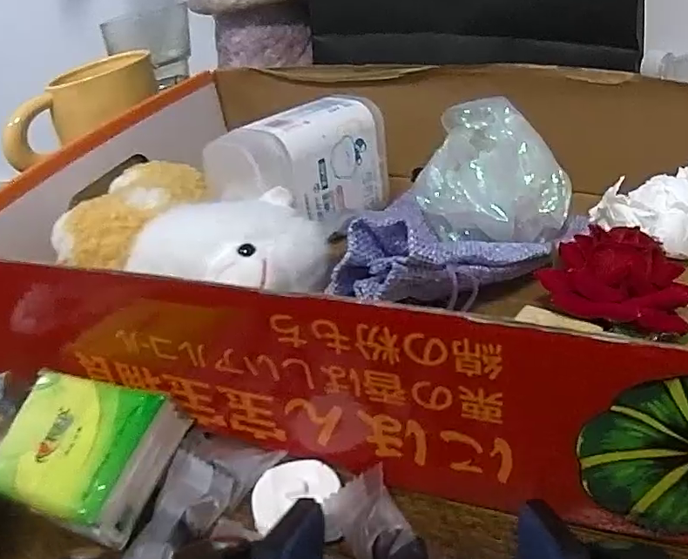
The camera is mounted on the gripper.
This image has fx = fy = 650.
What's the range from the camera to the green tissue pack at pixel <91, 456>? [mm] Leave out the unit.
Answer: 183
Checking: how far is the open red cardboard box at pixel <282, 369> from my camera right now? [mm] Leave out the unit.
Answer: 172
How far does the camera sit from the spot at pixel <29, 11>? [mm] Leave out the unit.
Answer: 825
